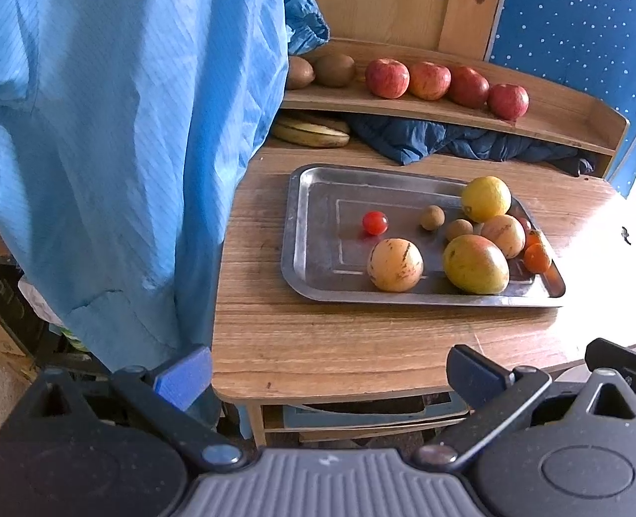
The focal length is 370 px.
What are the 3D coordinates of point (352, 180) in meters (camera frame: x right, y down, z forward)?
(0.041, -0.093, 0.431)

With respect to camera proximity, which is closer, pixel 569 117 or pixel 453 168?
pixel 453 168

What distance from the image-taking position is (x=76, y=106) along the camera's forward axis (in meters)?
0.227

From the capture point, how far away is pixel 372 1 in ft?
1.489

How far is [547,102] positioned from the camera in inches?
21.76

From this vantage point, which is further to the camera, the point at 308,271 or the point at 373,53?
the point at 373,53

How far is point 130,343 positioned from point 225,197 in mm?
235

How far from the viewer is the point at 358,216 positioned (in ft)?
1.289

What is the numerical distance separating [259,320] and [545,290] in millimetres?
295

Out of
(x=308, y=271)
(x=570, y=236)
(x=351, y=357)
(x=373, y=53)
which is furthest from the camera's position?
(x=373, y=53)

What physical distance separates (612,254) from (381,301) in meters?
0.386

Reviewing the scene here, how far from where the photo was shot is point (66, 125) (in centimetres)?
23.6

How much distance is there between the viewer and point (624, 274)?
0.376 metres

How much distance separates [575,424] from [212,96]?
35.6 cm

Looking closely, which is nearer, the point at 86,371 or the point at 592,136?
the point at 592,136

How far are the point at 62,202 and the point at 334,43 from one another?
0.422 metres

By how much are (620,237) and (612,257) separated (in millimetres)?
78

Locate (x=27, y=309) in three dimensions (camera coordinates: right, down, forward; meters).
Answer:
(-0.599, 0.104, 0.576)

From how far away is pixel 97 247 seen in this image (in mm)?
327

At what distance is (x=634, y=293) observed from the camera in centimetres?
35.2

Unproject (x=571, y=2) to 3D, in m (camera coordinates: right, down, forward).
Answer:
(0.436, -0.448, 0.406)

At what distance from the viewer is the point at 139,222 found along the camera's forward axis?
28.9 centimetres

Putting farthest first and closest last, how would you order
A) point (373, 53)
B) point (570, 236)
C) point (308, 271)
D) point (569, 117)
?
point (569, 117), point (373, 53), point (570, 236), point (308, 271)
